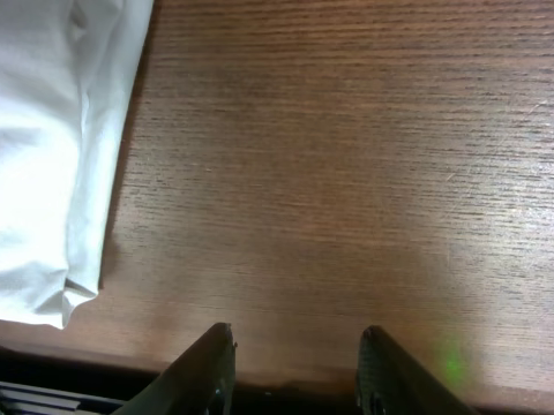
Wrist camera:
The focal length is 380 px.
> what sideways move puts the gripper in line with the cloth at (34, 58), in cm? Just the number. Positive means right.
-10
> Report the depth value at the cloth. Use cm. Just the number.
14
> In the wrist-mounted camera's frame, is an up or a down shift needed to point at the cloth?
up
